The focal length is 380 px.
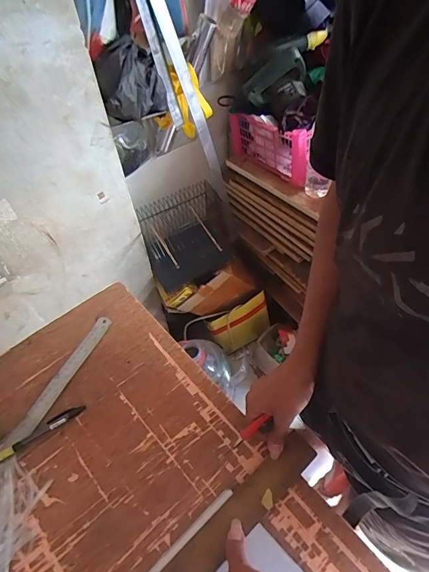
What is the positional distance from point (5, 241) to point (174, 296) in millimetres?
468

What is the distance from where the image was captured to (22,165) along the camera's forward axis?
0.670m

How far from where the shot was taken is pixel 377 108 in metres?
0.241

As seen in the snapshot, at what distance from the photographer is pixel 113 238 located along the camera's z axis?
916mm

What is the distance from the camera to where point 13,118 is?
621mm

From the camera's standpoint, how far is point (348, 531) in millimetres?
470

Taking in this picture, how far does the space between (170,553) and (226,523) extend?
0.077 m

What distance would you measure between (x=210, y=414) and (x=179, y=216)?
2.280 feet

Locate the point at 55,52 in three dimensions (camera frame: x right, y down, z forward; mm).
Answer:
(-236, -346, 599)

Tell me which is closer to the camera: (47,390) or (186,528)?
(186,528)

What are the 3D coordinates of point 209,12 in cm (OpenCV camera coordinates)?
(-0.9, -60.0, 87.7)

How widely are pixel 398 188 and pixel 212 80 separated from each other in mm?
903

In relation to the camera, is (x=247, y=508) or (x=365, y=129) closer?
(x=365, y=129)

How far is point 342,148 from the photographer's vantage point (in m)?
0.296

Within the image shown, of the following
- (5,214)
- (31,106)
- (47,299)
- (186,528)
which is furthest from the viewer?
(47,299)

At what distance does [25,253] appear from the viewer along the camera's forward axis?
2.596 feet

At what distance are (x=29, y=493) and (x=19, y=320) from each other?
483mm

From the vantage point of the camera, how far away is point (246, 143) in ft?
3.667

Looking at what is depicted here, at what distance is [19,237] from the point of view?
29.97 inches

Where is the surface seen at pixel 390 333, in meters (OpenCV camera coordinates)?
(0.131, 0.036, 0.275)

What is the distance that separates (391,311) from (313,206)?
73.7cm

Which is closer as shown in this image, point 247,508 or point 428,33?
point 428,33

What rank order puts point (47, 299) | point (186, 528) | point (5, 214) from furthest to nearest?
1. point (47, 299)
2. point (5, 214)
3. point (186, 528)
